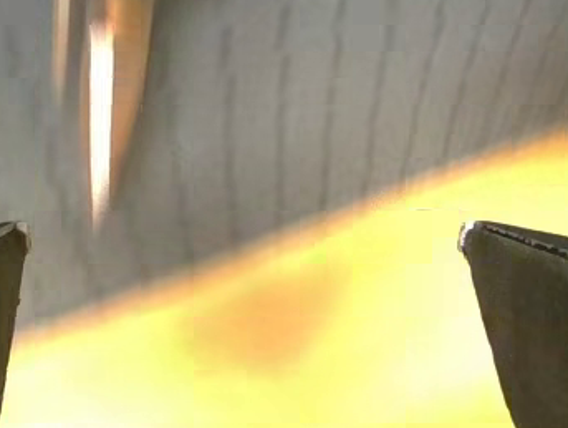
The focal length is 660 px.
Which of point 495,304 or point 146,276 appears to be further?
point 146,276

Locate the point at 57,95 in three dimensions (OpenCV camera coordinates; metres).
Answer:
(-0.076, -0.040, 0.212)

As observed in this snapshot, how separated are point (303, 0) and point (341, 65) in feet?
0.135

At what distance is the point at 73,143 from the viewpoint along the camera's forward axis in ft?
0.753

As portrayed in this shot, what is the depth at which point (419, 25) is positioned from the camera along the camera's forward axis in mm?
276

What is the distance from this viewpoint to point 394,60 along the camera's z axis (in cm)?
28.4

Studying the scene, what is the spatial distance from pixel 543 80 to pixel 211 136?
18.8 centimetres

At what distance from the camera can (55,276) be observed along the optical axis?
10.94 inches

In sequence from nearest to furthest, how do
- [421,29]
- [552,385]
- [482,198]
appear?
[552,385] < [421,29] < [482,198]

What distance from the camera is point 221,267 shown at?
0.323 meters

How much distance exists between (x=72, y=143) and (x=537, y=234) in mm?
176

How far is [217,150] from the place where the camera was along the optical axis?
0.268 m

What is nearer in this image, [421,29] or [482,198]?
[421,29]

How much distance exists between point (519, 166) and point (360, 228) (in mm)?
99

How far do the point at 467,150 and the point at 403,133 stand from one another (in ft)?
0.174

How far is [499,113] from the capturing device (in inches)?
13.83

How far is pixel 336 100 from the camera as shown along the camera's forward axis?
0.283 meters

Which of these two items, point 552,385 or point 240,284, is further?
point 240,284

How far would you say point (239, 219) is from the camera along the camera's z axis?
0.308 meters

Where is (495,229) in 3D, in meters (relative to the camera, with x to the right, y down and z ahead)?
(0.032, 0.002, 0.106)

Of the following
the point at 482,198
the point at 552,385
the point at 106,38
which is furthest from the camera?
the point at 482,198

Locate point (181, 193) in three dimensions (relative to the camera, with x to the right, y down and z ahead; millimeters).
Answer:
(-44, -9, 277)

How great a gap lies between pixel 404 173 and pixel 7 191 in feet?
0.654
